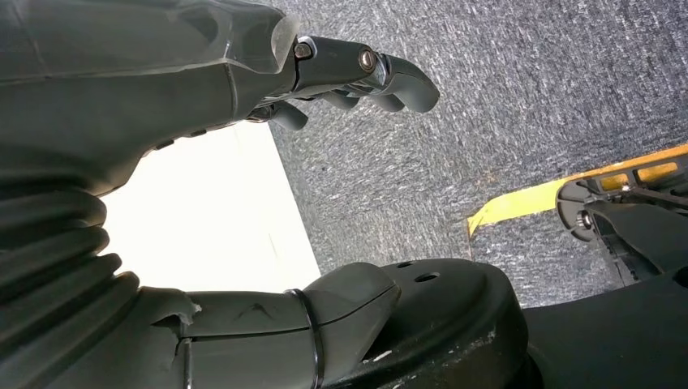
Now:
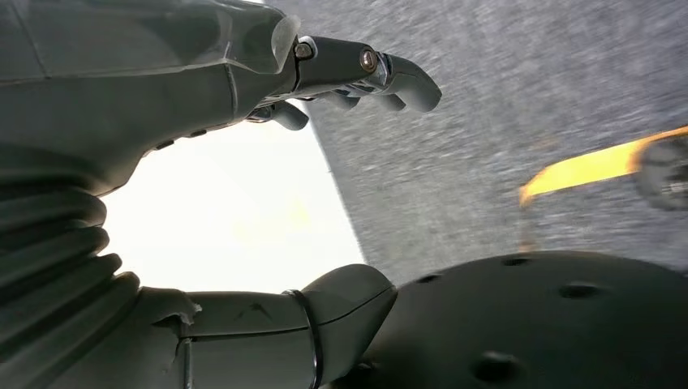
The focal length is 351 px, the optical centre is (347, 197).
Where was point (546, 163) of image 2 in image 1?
[490, 196]
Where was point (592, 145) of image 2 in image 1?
[526, 182]
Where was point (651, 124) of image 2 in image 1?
[570, 165]
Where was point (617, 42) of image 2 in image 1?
[543, 96]
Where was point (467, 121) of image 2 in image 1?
[424, 157]
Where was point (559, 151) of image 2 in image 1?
[500, 186]
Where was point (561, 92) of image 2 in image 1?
[501, 135]
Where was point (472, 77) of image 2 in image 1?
[427, 117]
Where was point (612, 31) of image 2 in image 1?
[539, 86]
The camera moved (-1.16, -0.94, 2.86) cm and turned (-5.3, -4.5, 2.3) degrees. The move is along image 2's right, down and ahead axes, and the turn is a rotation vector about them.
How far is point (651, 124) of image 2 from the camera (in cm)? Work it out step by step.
Same point in image 1: (570, 165)
Lens distortion: small
Corrected for the turn = (570, 165) rotated by (5.3, 4.5, -2.3) degrees = (612, 119)
Parallax in x = 612 - 651 = -39 px
Pixels from centre = 612 - 347 = 265 px
Depth = (focal length × move right - pixels from centre × move ahead) / parallax = (351 × (-1.16) - 265 × 2.86) / (-39) = (-407.16 - 757.9) / (-39) = -1165.06 / (-39) = 29.9 cm
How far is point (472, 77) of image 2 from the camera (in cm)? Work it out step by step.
Same point in image 1: (427, 117)
Lens distortion: small
Corrected for the turn = (427, 117) rotated by (5.3, 4.5, -2.3) degrees = (455, 76)
Parallax in x = 455 - 472 = -17 px
Pixels from centre = 455 - 347 = 108 px
Depth = (focal length × move right - pixels from centre × move ahead) / parallax = (351 × (-1.16) - 108 × 2.86) / (-17) = (-407.16 - 308.88) / (-17) = -716.04 / (-17) = 42.1 cm
